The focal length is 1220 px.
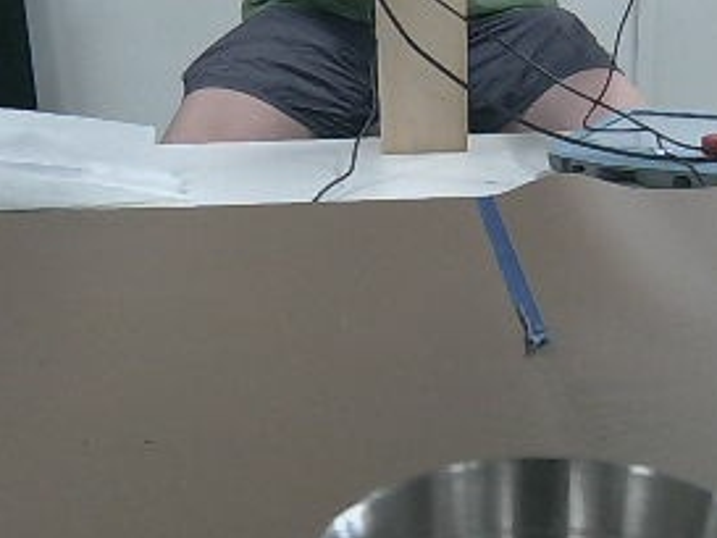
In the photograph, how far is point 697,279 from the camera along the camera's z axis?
22.09 inches

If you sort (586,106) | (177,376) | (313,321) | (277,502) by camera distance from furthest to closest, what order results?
(586,106)
(313,321)
(177,376)
(277,502)

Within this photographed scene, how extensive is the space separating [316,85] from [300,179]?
1.216ft

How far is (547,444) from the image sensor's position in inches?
15.95

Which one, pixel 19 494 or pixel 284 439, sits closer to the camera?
pixel 19 494

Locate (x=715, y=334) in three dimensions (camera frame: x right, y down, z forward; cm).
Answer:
(14.6, 2.7, 49.2)

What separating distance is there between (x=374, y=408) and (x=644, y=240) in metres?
0.241

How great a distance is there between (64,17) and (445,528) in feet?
8.037

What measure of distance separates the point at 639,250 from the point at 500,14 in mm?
1061

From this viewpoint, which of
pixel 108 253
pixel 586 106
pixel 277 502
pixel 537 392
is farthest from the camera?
pixel 586 106

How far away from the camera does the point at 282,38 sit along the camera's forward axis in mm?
1585

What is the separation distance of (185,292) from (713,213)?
29.0 centimetres

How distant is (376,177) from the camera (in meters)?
1.227

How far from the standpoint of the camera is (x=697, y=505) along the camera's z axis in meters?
0.198

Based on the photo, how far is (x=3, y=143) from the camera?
1.100m

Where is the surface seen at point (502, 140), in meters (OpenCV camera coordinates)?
(0.162, -0.144, 1.371)

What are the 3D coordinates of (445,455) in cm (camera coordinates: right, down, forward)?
(2.9, 6.2, 40.0)

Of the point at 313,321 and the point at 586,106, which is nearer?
the point at 313,321

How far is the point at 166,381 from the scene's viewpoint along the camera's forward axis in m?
0.473

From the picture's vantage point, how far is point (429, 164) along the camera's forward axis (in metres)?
1.271

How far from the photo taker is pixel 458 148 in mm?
1317

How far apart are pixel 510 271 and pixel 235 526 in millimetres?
256
